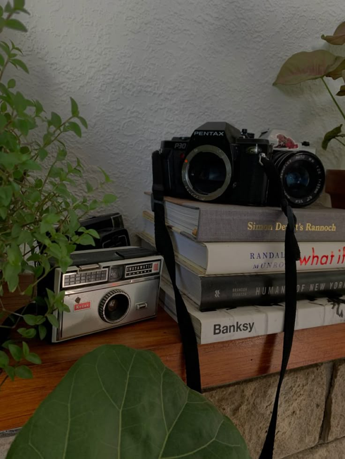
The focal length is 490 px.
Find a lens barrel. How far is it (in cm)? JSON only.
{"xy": [300, 176], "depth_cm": 54.0}
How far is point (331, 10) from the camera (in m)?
0.703
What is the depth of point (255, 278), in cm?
48.5
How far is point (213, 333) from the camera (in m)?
0.448
